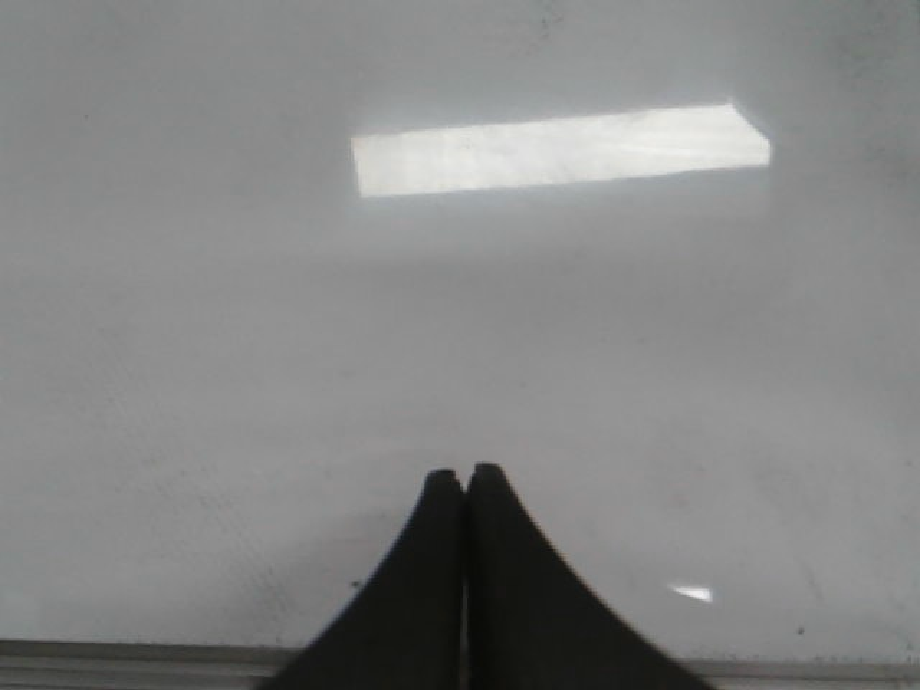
**Question:** Relative to the claw's center line in the wrist camera, how far up or down is the whiteboard at [216, 360]?
**Answer:** 10 millimetres up

**Question:** how far till the fingertips are even with the whiteboard at [216, 360]
**Answer:** About 45 millimetres

**Question:** What's the lateral misalignment of the whiteboard at [216, 360] relative to the jaws?
**Answer:** 55 millimetres to the left

